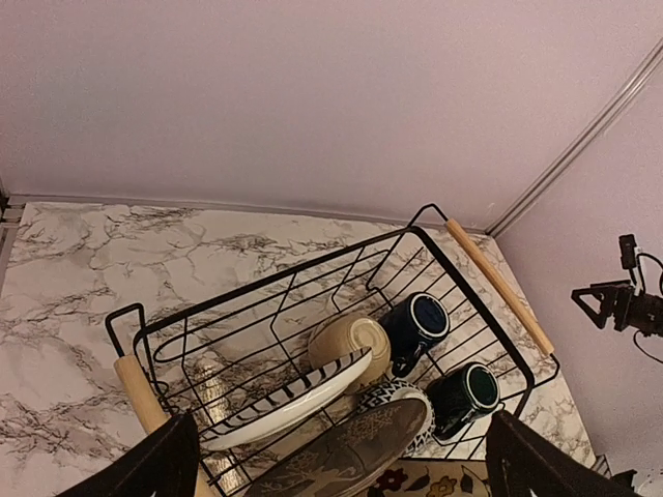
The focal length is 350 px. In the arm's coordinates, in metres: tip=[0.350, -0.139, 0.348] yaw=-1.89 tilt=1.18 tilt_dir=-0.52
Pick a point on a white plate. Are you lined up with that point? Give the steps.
White plate: pixel (288, 404)
Going straight down, the gripper lands at: (210, 477)
Error right in the picture: about 0.033 m
Error up in the picture: about 0.055 m
Picture right, in the arm's axes = (cos(yaw), sin(yaw)) = (cos(-1.89), sin(-1.89)) = (-0.314, -0.949)
Picture up, in the arm's axes = (-sin(yaw), cos(yaw)) = (0.949, -0.314)
Move = error right * picture right + error up * picture up = 0.033 * (-0.314, -0.949) + 0.055 * (0.949, -0.314) = (0.042, -0.049) m
Target = tip + move = (0.350, -0.139) + (0.042, -0.049) = (0.392, -0.188) m
Length of the move = sqrt(0.042^2 + (-0.049)^2) = 0.065 m
Lined up (within 0.02 m)? 0.065 >= 0.02, so no
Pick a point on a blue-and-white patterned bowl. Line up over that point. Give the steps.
Blue-and-white patterned bowl: pixel (397, 388)
Going straight down, the gripper lands at: (210, 477)
Error right in the picture: about 0.218 m
Error up in the picture: about 0.129 m
Picture right, in the arm's axes = (cos(yaw), sin(yaw)) = (cos(-1.89), sin(-1.89)) = (-0.314, -0.949)
Picture up, in the arm's axes = (-sin(yaw), cos(yaw)) = (0.949, -0.314)
Move = error right * picture right + error up * picture up = 0.218 * (-0.314, -0.949) + 0.129 * (0.949, -0.314) = (0.054, -0.247) m
Target = tip + move = (0.350, -0.139) + (0.054, -0.247) = (0.404, -0.386) m
Length of the move = sqrt(0.054^2 + (-0.247)^2) = 0.253 m
Already lined up (within 0.02 m)? 0.253 >= 0.02, so no
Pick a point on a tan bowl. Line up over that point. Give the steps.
Tan bowl: pixel (353, 331)
Going straight down, the gripper lands at: (210, 477)
Error right in the picture: about 0.143 m
Error up in the picture: about 0.191 m
Picture right, in the arm's axes = (cos(yaw), sin(yaw)) = (cos(-1.89), sin(-1.89)) = (-0.314, -0.949)
Picture up, in the arm's axes = (-sin(yaw), cos(yaw)) = (0.949, -0.314)
Move = error right * picture right + error up * picture up = 0.143 * (-0.314, -0.949) + 0.191 * (0.949, -0.314) = (0.136, -0.196) m
Target = tip + move = (0.350, -0.139) + (0.136, -0.196) = (0.486, -0.335) m
Length of the move = sqrt(0.136^2 + (-0.196)^2) = 0.239 m
Already lined up (within 0.02 m)? 0.239 >= 0.02, so no
